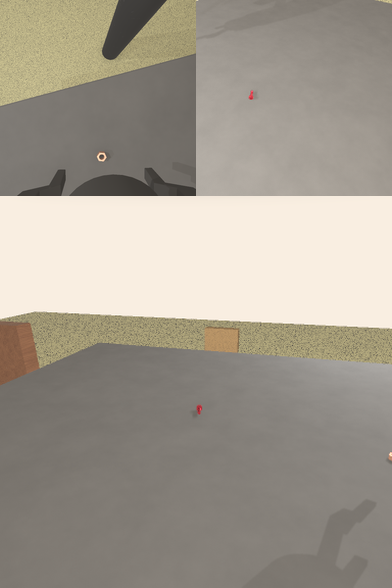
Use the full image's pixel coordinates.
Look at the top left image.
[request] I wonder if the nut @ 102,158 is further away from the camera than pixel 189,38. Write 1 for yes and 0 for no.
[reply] 0
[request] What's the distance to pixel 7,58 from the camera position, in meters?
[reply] 0.910 m.
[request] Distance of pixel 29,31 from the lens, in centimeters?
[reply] 90.9 cm.
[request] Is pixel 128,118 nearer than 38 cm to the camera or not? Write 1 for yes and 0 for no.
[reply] 1
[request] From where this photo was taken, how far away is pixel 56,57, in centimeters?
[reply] 92.3 cm.
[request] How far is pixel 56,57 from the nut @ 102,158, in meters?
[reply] 0.751 m.
